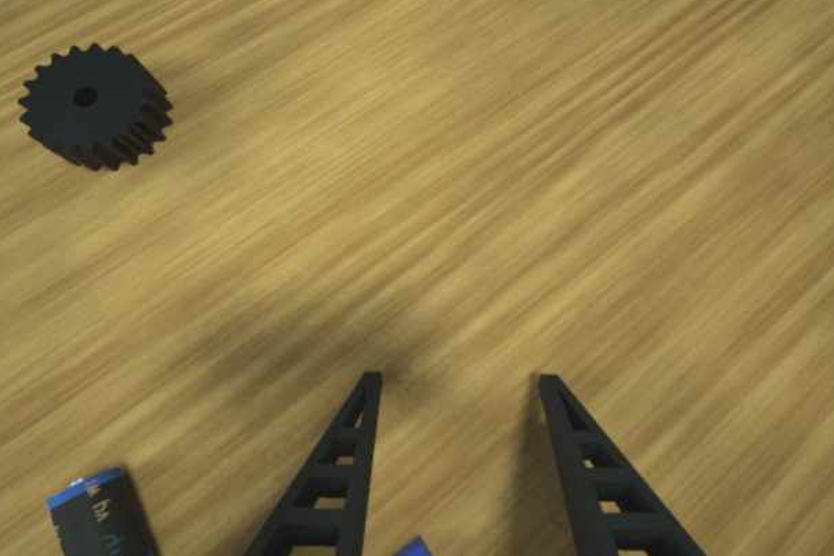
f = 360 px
Operator: i need the depth for the gear
Robot: About 0.11 m
Operator: Is the robot's tool lined up with the gear, allowing 0.05 m of error? Write 1 for yes and 0 for no.
Robot: 0
Operator: Determine the left-right offset of the battery from the fingertips.
Robot: 0.09 m left
Operator: Does the spot at pixel <724, 365> appear on the right-hand side relative to the gripper? Write 1 for yes and 0 for no.
Robot: 1
Operator: To center the gripper on the spot at pixel <701, 285>, go left or right?
Robot: Right
Operator: In the direction the fingers point, how far is the spot at pixel <701, 285> ahead of the jaws?
Robot: About 0.03 m
